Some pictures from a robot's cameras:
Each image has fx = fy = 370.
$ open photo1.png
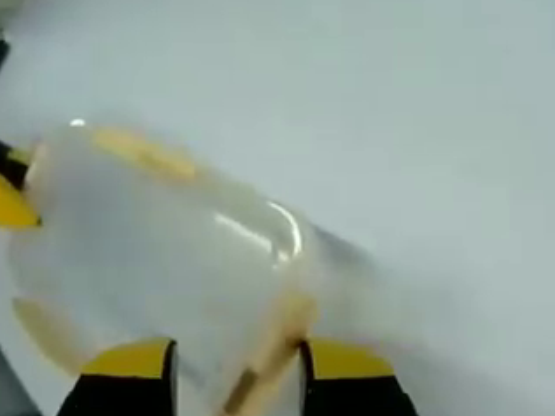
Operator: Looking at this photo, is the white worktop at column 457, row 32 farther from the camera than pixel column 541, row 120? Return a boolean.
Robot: true
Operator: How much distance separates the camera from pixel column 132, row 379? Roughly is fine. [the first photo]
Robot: 8 cm
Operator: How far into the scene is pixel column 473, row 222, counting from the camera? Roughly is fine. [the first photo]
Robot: 17 cm
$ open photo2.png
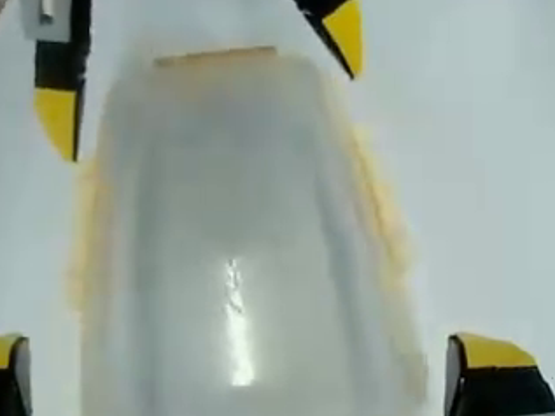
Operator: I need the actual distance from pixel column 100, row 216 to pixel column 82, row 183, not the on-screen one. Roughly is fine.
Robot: 3 cm
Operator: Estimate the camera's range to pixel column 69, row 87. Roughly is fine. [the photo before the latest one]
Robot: 32 cm
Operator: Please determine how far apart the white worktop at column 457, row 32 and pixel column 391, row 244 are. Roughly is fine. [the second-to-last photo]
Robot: 13 cm
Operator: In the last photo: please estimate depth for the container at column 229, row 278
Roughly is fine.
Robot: 19 cm
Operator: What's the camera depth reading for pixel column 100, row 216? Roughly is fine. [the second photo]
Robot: 21 cm
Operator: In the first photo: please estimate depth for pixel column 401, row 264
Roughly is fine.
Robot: 18 cm
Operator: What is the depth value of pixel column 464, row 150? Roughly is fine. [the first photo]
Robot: 17 cm
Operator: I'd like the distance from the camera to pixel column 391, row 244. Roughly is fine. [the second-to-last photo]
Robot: 18 cm
